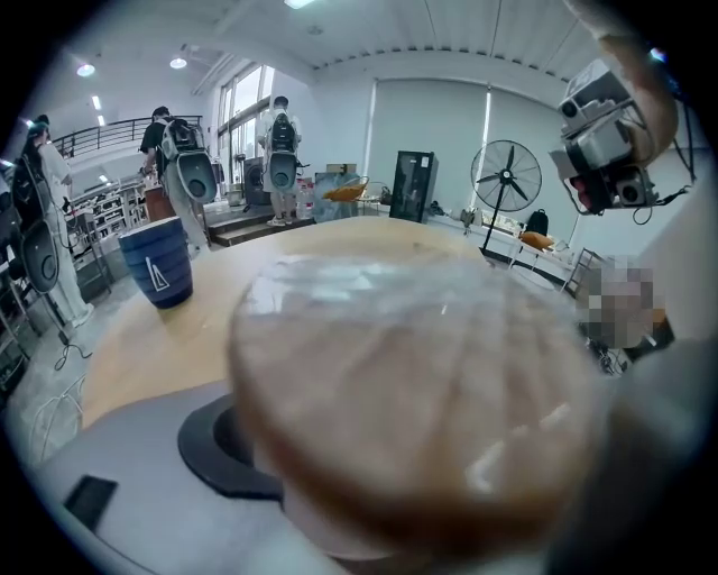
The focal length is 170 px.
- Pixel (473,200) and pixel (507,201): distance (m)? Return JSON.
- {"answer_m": 0.66}
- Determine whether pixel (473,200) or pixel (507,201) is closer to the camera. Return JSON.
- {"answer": "pixel (507,201)"}
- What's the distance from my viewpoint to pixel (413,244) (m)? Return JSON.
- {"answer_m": 0.41}
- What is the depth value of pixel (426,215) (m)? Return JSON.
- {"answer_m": 2.02}
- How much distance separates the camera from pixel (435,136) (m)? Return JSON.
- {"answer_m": 1.92}
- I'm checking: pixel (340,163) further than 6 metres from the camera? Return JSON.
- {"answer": false}
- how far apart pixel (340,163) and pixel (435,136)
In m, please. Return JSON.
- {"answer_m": 1.62}
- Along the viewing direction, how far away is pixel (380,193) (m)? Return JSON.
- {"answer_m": 2.66}
